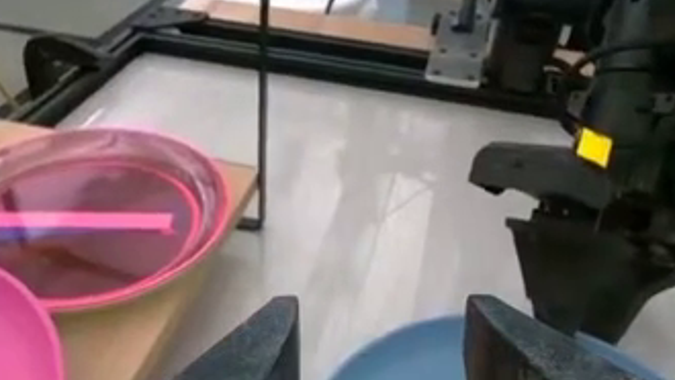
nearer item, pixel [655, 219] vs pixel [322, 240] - Pixel [655, 219].
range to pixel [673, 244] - 12 in.
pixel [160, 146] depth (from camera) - 16 in.
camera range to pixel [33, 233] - 13 in.
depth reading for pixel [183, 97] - 23 in.
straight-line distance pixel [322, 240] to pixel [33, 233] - 7 in.
